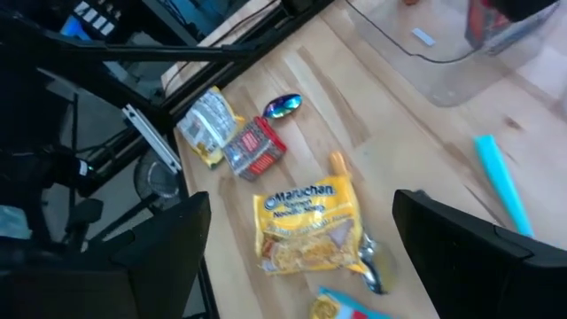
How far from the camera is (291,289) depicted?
0.372 metres

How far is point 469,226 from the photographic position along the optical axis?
79 mm

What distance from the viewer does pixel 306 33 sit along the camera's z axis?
539 millimetres

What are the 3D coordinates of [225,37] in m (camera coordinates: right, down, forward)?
(-0.127, -0.271, 0.647)

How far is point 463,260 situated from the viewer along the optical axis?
3.06 inches

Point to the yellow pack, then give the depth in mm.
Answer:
(305, 221), 358 mm

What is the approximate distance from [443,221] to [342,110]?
1.208 ft

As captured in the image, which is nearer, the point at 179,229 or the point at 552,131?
the point at 179,229

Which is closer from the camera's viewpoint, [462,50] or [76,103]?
[462,50]

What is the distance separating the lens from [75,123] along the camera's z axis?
2.733 meters

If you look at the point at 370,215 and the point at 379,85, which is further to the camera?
the point at 379,85

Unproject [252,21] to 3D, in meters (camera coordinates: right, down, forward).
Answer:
(-0.064, -0.293, 0.618)

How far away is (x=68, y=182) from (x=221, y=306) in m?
0.467

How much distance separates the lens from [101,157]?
66.5cm

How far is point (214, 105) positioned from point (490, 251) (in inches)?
19.77

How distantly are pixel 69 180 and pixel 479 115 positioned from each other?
0.762m

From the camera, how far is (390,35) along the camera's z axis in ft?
1.469

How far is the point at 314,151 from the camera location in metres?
0.434
